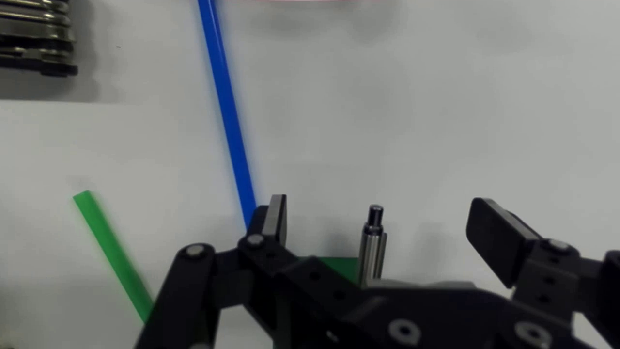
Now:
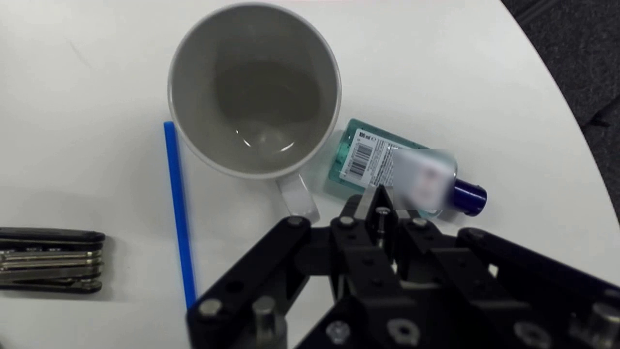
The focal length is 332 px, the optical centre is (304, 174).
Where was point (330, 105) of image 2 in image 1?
out of view
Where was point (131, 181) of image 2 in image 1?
out of view
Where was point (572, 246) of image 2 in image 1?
out of view
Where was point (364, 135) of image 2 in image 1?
out of view
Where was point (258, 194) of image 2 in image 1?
out of view
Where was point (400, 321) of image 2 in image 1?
on the gripper
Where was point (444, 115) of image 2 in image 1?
out of view
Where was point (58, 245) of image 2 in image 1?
out of view
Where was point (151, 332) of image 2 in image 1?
[165, 149]
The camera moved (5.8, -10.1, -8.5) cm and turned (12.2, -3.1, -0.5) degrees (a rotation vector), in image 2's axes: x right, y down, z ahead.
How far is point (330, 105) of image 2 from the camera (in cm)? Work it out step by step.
In image 1: out of view, so can't triangulate
Estimated depth ≈ 19.2 cm
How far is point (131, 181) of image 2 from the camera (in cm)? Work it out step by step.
In image 1: out of view, so can't triangulate
Estimated depth ≈ 26.6 cm
